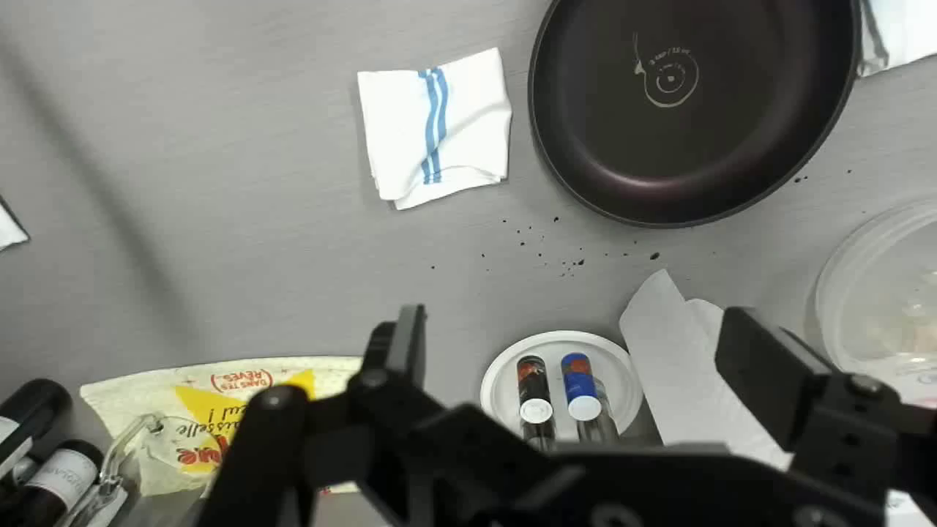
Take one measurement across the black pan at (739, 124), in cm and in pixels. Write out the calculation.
Real size ~ 30.3 cm
Opposite edges: (531, 114), (840, 114)
Size in the image = 840 - 531 = 309 px
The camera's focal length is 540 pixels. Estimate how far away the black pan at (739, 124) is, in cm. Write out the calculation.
Depth = focal length * real size / size in the image = 540 * 30.3 / 309 = 53.0 cm
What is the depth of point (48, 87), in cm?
61.9
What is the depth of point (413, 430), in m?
0.096
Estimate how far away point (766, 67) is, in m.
0.556
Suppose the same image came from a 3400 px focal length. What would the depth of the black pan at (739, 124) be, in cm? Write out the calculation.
Depth = focal length * real size / size in the image = 3400 * 30.3 / 309 = 333.4 cm
